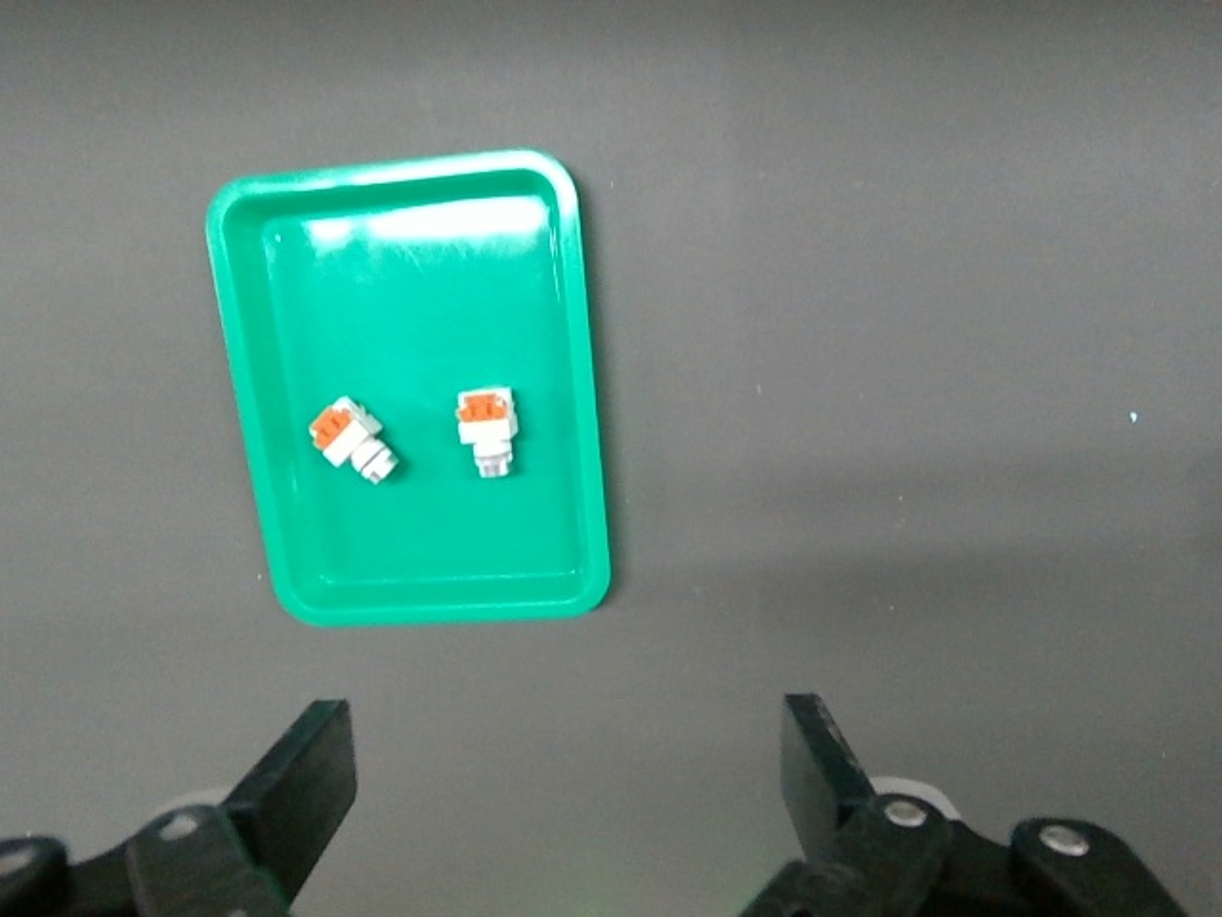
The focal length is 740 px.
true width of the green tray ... 26.3 cm
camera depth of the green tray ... 54.0 cm
